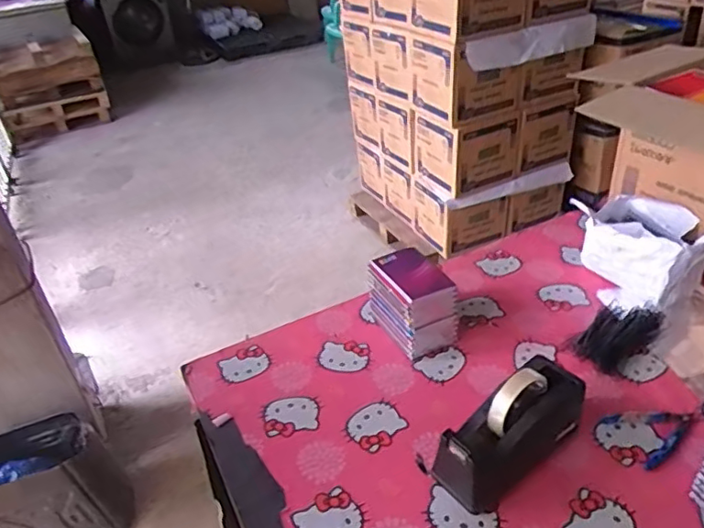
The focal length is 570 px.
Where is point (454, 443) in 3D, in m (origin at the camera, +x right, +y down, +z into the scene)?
(0.120, 0.211, 0.676)

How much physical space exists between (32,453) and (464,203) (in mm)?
1808

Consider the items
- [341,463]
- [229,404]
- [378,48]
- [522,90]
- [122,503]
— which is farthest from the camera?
[378,48]

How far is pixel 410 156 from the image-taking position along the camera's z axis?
259.0cm

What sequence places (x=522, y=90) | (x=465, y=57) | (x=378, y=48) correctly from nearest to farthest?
(x=465, y=57) → (x=522, y=90) → (x=378, y=48)

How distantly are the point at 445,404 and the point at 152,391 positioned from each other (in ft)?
5.73

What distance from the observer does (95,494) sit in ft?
5.10

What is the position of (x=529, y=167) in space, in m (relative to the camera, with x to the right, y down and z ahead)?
(0.782, -0.426, 2.533)

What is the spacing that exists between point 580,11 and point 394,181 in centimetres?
109.0

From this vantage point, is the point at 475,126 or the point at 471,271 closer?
the point at 471,271

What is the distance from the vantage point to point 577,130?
2509mm

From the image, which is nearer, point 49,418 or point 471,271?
point 471,271

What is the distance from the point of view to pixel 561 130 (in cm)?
246.1

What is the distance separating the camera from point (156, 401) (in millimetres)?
2251

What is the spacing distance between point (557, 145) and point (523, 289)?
1.67 m

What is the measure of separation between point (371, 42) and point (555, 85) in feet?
2.79

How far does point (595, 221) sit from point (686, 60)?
518mm

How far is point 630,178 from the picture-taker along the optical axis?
1.07 meters

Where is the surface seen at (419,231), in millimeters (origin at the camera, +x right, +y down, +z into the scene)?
(315, -152, 2690)

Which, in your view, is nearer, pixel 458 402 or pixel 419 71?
pixel 458 402

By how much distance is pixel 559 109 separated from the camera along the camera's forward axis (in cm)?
242.7

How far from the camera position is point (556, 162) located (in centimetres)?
257.6

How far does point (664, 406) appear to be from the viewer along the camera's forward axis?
804 millimetres
